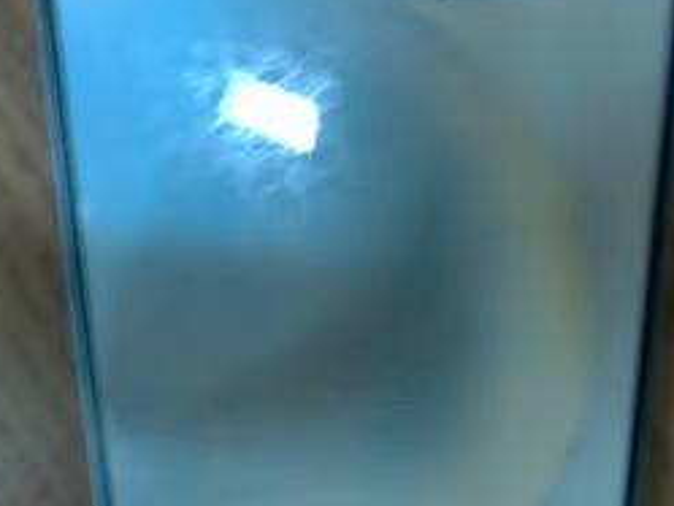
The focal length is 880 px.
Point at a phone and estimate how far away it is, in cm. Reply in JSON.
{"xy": [369, 36], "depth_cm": 10.2}
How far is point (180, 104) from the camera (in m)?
0.11
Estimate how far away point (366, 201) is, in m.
0.11
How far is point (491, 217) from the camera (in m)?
0.11
